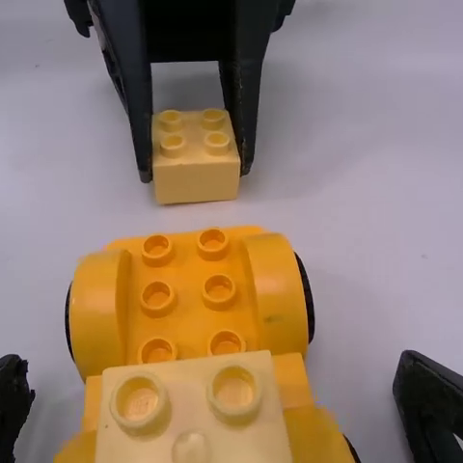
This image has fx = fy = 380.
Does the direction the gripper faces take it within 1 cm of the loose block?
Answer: nope
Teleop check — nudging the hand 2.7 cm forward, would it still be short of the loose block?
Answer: yep
